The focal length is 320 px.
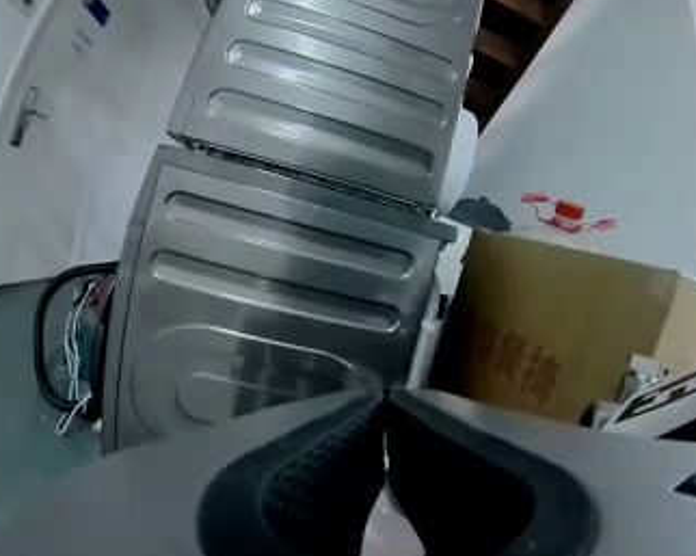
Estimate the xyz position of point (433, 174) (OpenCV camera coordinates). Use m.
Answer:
(0.144, -0.175, 0.519)

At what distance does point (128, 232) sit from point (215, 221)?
14.2cm

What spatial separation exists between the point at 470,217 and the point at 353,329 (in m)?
0.866

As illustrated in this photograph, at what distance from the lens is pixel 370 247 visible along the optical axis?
1.704 ft

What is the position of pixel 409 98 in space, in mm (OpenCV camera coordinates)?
(102, -304, 493)

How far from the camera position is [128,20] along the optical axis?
1.620 m

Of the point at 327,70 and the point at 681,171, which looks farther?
the point at 681,171

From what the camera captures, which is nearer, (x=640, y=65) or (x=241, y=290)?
(x=241, y=290)

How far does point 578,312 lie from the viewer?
0.448m

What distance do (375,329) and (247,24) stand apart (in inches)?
21.72

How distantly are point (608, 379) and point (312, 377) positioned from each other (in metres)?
0.450

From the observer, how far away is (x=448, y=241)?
21.17 inches

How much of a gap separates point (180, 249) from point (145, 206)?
8.7 centimetres

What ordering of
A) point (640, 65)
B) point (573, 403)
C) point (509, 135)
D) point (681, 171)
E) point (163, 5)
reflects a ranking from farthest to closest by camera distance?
point (163, 5) → point (509, 135) → point (640, 65) → point (681, 171) → point (573, 403)

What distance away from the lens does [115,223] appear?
7.972 ft

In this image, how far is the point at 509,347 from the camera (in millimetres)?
590

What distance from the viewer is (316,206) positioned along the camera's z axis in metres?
0.497

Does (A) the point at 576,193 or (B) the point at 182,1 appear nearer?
(A) the point at 576,193

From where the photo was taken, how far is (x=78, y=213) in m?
1.959

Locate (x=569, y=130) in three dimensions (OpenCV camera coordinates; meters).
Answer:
(1.002, -0.646, 1.176)

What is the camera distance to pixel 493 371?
62.2 centimetres

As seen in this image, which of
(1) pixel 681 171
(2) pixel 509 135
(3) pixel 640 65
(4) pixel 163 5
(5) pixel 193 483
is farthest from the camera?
(4) pixel 163 5

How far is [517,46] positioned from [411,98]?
1.478 m
